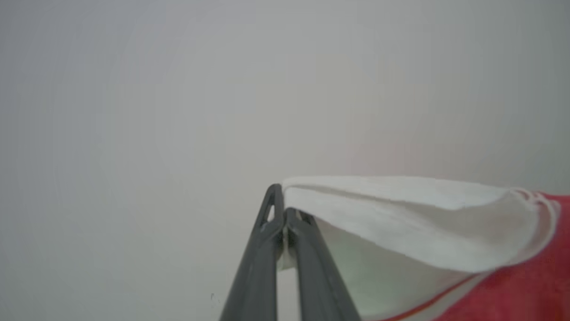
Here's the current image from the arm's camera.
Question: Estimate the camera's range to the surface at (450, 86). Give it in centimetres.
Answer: 30.3

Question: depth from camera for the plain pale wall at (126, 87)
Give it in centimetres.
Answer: 32.9

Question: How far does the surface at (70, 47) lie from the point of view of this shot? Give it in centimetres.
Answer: 32.6

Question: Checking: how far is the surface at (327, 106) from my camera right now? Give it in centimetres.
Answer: 31.2

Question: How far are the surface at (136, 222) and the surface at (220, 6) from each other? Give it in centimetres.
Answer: 32.9

